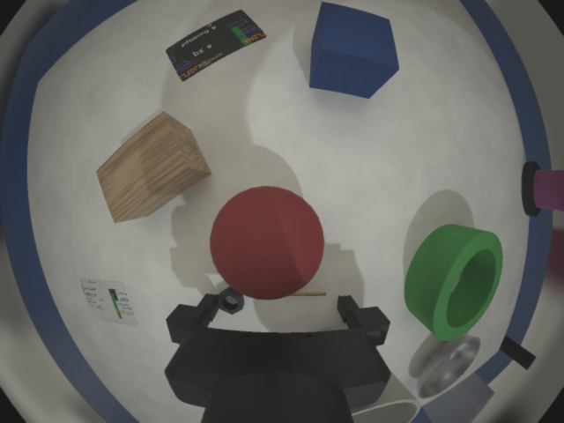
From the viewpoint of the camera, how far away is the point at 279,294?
97 millimetres

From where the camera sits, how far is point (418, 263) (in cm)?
14.9

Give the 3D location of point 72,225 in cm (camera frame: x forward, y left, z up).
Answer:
(14.8, 23.9, -1.6)

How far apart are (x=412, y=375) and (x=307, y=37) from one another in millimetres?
415

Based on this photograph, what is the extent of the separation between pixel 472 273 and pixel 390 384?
6.31 inches

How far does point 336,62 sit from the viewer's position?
0.10m

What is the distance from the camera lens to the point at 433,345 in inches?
6.82

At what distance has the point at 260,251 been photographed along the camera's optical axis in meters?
0.09

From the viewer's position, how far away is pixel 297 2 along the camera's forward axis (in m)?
0.13

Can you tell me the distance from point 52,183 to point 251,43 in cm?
28.8

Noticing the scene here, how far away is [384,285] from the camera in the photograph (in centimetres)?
16.1

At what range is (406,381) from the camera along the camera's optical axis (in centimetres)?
17.9

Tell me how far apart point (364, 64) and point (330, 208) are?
0.347ft

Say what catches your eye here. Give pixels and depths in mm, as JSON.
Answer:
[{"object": "cube", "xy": [352, 51], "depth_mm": 92}, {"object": "nut", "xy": [226, 304], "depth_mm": 154}, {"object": "ball", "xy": [267, 242], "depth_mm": 87}, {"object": "bowl", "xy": [447, 365], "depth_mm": 172}, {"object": "card", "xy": [213, 43], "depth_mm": 136}, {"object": "block", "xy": [152, 169], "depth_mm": 103}]

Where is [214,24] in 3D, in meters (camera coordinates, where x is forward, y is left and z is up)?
(0.133, 0.065, 0.181)
